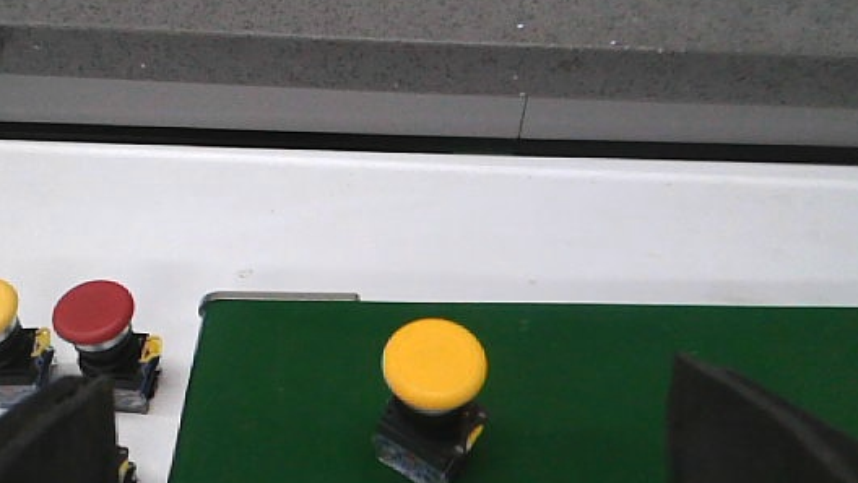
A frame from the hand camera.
[request] Should a centred tool travel towards or away from the right side of the frame to grab the red button at pixel (93, 311)?
a. away from
b. towards
[reply] a
[request] Which vertical edge of the picture, right or left, is nearest to the red button at pixel (93, 311)?
a. right
b. left
[reply] b
